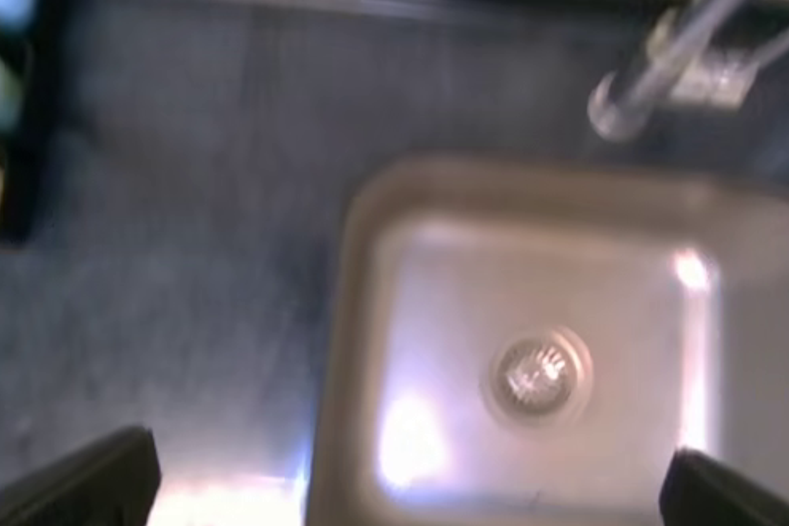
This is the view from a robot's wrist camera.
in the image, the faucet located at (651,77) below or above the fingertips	above
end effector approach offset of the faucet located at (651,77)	13.4 in
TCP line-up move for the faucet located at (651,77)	right: 6.7 in, then up: 1.2 in
